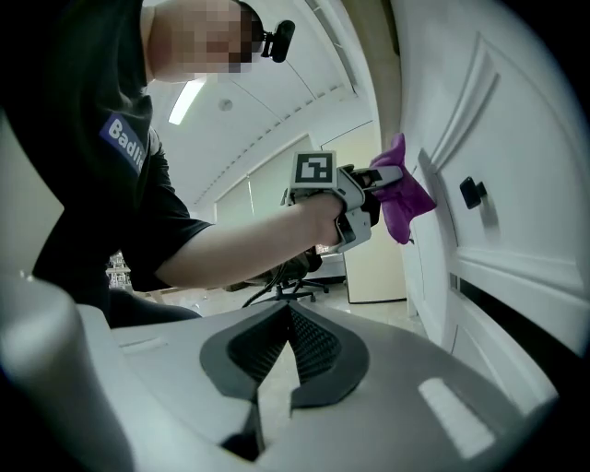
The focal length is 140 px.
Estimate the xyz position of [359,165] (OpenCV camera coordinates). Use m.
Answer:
(0.682, -0.709, 1.280)

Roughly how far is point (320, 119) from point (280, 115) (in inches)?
29.91

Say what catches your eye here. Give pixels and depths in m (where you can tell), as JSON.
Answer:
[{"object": "small black knob", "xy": [473, 192]}, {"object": "crumpled purple terry cloth", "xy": [404, 199], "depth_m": 0.204}]

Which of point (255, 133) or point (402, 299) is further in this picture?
point (255, 133)

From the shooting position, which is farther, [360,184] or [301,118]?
[301,118]

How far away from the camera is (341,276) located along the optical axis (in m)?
1.825

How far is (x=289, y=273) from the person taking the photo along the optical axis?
44.83 inches

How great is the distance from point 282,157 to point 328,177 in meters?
2.948

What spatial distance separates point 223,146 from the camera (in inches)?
98.27

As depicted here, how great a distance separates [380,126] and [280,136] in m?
2.854

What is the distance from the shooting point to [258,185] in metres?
3.033

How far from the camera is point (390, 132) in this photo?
0.245 metres

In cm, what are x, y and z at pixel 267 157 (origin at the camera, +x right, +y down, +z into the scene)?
(-56.8, -164.8, 274.2)

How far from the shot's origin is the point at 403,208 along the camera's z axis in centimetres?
20.9

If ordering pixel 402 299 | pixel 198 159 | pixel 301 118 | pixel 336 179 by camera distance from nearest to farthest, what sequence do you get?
1. pixel 336 179
2. pixel 402 299
3. pixel 301 118
4. pixel 198 159

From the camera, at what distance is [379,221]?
1077mm

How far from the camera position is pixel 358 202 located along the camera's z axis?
18.0cm

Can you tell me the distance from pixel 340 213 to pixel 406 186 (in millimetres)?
134
